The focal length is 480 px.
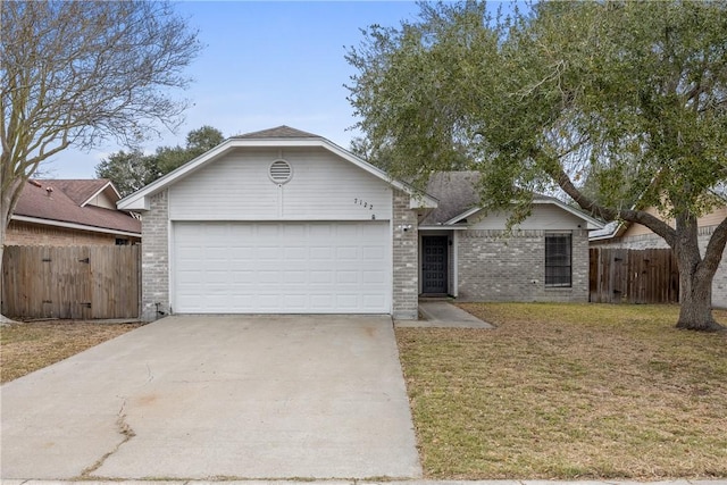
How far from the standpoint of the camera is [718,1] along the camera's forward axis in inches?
275

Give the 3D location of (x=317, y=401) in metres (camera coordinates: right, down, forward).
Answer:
(-0.52, 1.80, 5.42)

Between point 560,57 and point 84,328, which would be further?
point 84,328

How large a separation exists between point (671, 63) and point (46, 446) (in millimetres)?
9179

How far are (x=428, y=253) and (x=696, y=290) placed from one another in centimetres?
895

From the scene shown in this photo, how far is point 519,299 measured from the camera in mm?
16594

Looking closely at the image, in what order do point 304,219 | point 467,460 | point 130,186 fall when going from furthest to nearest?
point 130,186 → point 304,219 → point 467,460

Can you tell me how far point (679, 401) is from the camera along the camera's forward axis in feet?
17.7

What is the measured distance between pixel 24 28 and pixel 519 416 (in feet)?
38.2

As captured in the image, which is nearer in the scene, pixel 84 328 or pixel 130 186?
pixel 84 328

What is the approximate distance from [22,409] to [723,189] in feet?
34.1

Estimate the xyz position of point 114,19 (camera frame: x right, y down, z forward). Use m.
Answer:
(-5.74, -5.12, 11.04)

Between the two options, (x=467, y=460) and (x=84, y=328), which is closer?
(x=467, y=460)

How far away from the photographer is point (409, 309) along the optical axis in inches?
440

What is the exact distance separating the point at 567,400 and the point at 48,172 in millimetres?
13719

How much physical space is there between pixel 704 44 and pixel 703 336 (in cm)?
593

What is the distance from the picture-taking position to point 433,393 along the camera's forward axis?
5621 millimetres

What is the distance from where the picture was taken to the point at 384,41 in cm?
1010

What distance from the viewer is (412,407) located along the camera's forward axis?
5184 millimetres

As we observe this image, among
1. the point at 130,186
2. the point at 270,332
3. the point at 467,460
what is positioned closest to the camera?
the point at 467,460

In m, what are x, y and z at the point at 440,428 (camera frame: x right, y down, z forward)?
(0.72, 1.75, 4.51)

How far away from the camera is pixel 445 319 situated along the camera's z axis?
459 inches

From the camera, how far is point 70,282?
38.9ft
